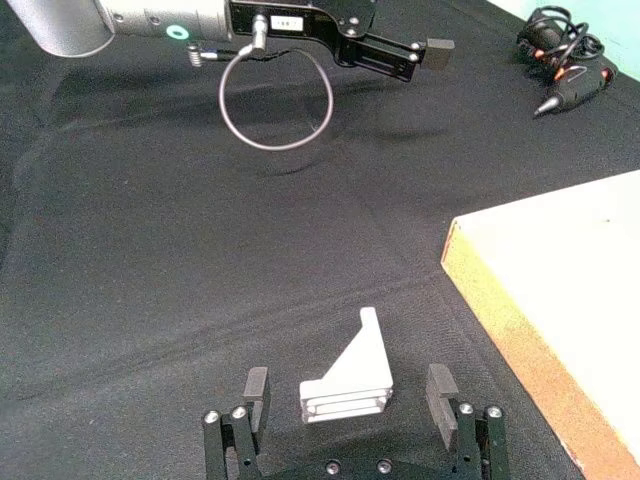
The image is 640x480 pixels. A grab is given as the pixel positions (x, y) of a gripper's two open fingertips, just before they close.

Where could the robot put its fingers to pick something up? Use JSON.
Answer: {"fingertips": [[317, 469], [390, 315]]}

